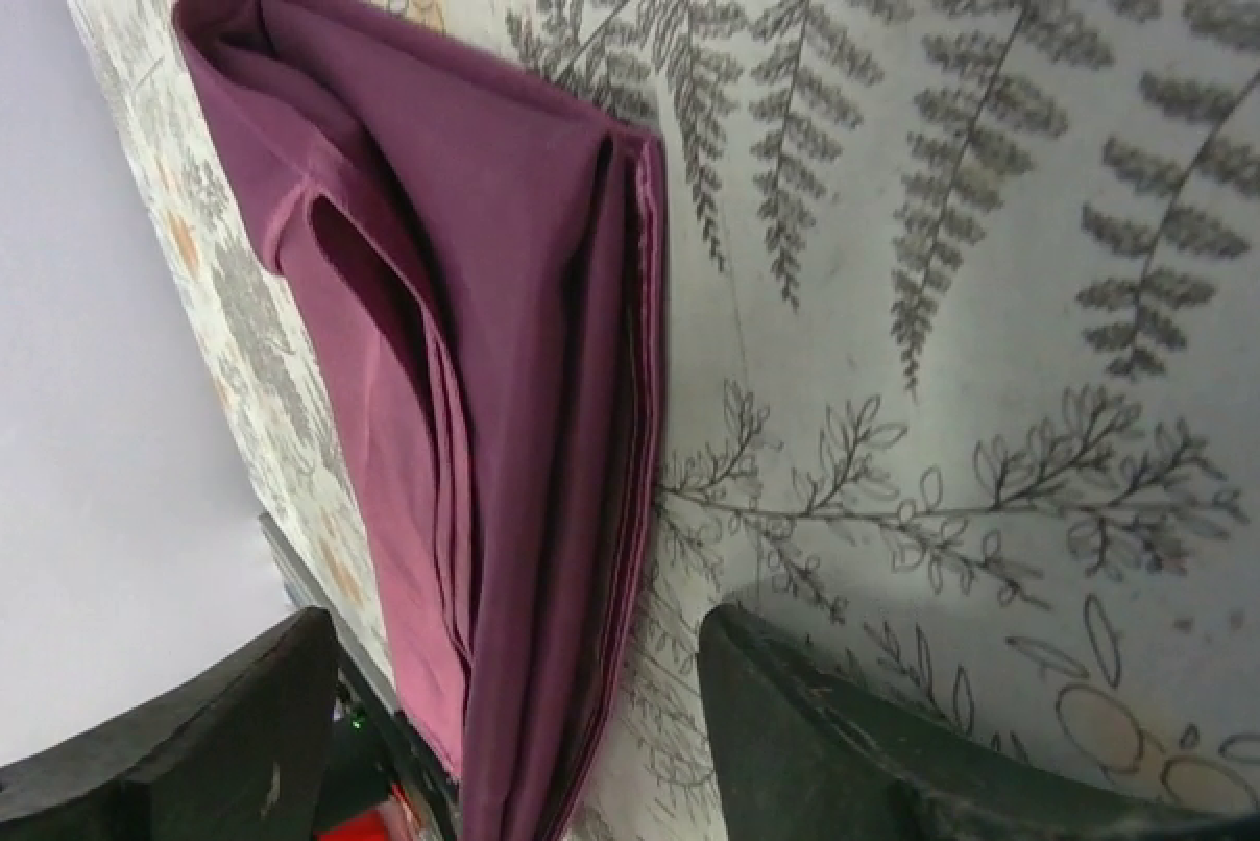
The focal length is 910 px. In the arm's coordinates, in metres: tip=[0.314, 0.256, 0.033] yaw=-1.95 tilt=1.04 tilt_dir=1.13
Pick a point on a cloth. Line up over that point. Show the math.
Cloth: at (449, 193)
Spot straight below the gripper: (648, 558)
Offset right in the image ≈ -0.045 m
Offset up in the image ≈ 0.051 m
Image right, in the arm's axes = (cos(yaw), sin(yaw)) = (cos(-1.95), sin(-1.95)) = (-0.370, -0.929)
Image up, in the arm's axes = (-sin(yaw), cos(yaw)) = (0.929, -0.370)
Move = offset right * image right + offset up * image up = -0.045 * (-0.370, -0.929) + 0.051 * (0.929, -0.370) = (0.064, 0.023) m
Target = tip + move = (0.314, 0.256) + (0.064, 0.023) = (0.378, 0.279) m
Distance to move = sqrt(0.064^2 + 0.023^2) = 0.068 m
Lined up to begin with (within 0.02 m)? 0.068 >= 0.02, so no
